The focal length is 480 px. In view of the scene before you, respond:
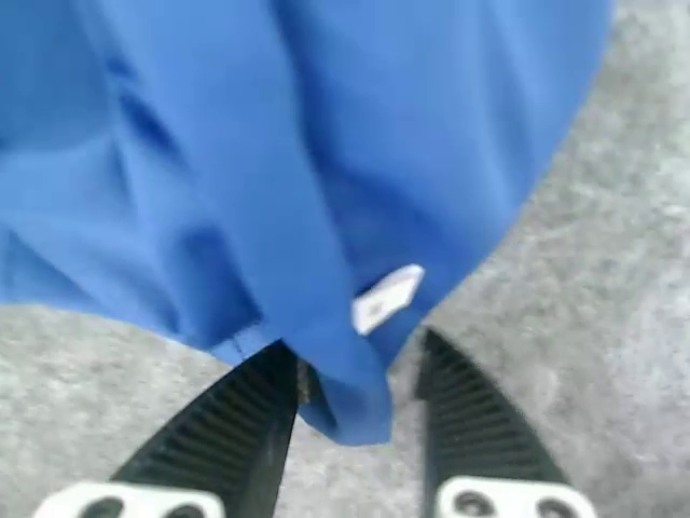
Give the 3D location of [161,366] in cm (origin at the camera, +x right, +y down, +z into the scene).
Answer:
(-5.2, 2.8, 13.0)

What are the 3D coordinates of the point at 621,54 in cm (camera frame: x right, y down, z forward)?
(6.3, -4.8, 11.5)

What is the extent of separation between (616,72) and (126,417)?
0.154 m

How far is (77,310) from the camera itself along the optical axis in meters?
0.120

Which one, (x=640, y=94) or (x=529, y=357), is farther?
(x=529, y=357)

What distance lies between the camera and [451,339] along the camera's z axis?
0.135 m

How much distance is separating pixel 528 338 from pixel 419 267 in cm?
4.5

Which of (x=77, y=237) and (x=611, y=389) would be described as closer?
(x=77, y=237)

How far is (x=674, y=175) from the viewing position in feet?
0.413

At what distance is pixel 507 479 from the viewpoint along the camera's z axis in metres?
0.081

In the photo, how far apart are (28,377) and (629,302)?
0.164 metres

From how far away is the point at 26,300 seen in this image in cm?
11.9

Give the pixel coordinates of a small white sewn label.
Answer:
(387, 300)

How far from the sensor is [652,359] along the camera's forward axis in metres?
0.144

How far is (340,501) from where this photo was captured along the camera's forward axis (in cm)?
14.9

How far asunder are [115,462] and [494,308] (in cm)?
11.5

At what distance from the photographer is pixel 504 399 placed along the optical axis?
10.0 cm

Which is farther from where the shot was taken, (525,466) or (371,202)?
(371,202)
